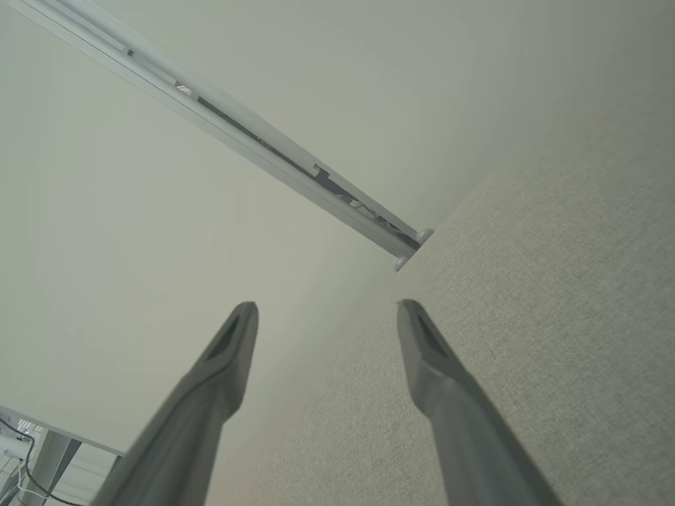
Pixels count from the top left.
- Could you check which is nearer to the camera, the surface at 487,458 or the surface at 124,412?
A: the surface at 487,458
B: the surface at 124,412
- A: the surface at 487,458
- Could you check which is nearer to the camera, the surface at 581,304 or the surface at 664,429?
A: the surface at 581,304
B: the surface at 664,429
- B: the surface at 664,429
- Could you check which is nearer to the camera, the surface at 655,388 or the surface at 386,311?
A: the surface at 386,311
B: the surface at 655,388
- B: the surface at 655,388
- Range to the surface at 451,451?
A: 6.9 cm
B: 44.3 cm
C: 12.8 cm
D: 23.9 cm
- A: 6.9 cm
